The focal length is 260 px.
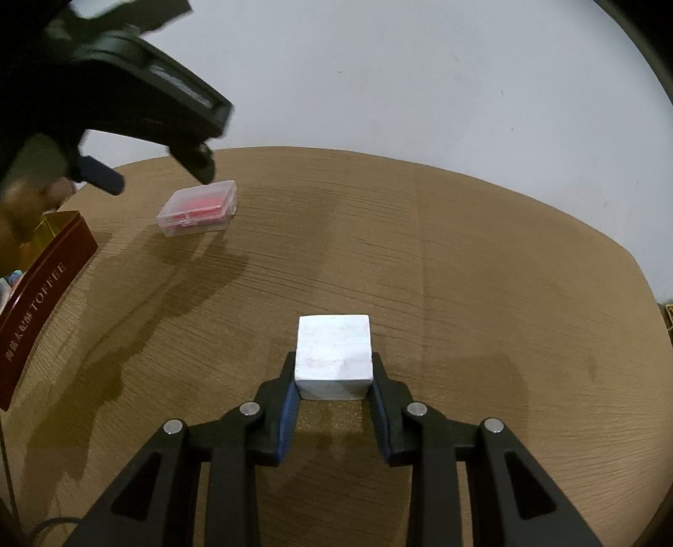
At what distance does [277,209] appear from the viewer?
0.642ft

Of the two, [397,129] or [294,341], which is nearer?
[294,341]

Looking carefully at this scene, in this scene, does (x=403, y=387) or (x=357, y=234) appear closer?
(x=403, y=387)

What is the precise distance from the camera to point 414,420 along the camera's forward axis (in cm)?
6.9

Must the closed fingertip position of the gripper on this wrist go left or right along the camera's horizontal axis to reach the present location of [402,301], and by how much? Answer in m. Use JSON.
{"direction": "right", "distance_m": 0.035}

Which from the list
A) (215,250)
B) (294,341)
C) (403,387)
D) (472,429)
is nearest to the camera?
(472,429)

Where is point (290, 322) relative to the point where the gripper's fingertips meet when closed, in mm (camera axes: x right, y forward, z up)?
(-23, 1, 16)

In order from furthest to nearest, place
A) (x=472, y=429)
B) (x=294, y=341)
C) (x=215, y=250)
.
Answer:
(x=215, y=250)
(x=294, y=341)
(x=472, y=429)

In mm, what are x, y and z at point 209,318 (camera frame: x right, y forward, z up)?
(-69, 131, -20)

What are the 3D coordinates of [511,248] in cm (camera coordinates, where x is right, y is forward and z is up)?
(14.1, 17.0, 2.7)

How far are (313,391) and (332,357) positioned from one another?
0.018 metres

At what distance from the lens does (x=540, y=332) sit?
0.120 m

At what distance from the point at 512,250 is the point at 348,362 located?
16.2cm

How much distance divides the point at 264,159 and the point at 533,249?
0.289 meters

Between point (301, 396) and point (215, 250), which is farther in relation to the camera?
point (215, 250)

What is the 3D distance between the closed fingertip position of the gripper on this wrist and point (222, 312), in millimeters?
66

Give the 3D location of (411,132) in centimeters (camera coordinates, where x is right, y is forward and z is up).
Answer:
(9.6, 27.2, 18.6)

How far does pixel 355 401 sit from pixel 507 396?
0.252ft

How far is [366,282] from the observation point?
0.476 ft

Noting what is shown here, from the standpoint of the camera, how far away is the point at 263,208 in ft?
0.649

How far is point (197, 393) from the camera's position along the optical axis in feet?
0.340

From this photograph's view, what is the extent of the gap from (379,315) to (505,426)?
0.083 m

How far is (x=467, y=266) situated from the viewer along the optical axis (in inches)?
6.13

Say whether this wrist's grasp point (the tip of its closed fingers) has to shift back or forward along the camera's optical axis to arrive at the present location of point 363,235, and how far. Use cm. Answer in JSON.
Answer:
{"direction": "forward", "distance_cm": 4.4}

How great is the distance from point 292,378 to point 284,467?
4.2cm

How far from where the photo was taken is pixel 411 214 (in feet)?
0.628

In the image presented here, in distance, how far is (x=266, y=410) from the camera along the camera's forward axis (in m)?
0.077
